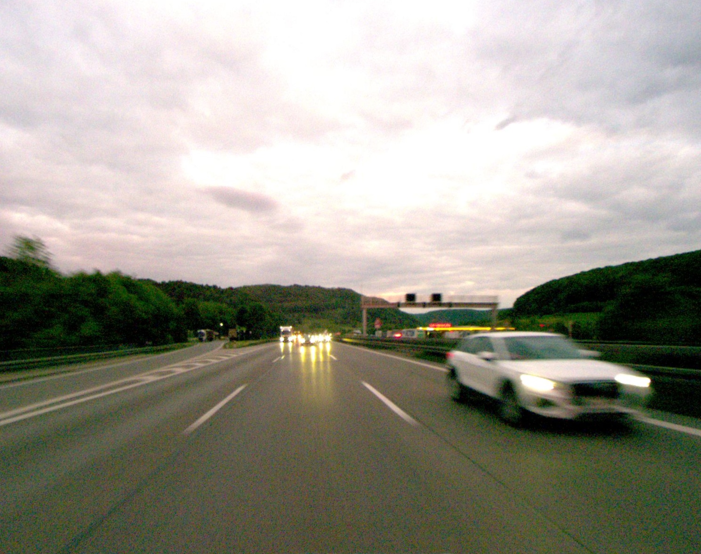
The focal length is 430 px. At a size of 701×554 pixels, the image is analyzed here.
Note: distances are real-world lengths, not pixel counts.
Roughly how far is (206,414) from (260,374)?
9.35 m

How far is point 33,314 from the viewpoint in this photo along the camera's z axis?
124 ft

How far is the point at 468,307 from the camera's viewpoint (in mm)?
64736

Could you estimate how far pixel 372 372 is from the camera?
1717 centimetres

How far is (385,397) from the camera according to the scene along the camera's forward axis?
1034cm

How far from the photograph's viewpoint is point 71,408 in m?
9.55

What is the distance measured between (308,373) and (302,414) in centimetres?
903

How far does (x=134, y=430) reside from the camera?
7.25 meters

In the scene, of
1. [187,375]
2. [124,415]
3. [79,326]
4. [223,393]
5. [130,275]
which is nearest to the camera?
[124,415]

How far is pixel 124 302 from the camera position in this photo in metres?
44.8

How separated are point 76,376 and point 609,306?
232ft

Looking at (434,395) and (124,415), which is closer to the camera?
(124,415)

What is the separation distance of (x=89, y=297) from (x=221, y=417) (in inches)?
1669

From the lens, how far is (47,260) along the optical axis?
52.3 meters

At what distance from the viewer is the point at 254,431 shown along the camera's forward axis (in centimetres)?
714

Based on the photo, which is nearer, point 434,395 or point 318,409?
point 318,409

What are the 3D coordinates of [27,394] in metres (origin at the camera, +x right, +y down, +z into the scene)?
(-10.33, 3.67, 12.30)

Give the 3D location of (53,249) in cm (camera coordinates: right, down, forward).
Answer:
(-4005, -374, 5491)

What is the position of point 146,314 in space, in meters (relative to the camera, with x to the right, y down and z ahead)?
(-24.78, 4.44, 49.63)

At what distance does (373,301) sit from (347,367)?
43.7 metres

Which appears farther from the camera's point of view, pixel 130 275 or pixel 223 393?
pixel 130 275

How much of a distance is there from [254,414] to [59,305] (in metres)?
41.1

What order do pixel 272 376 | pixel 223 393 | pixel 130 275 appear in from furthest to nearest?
pixel 130 275, pixel 272 376, pixel 223 393
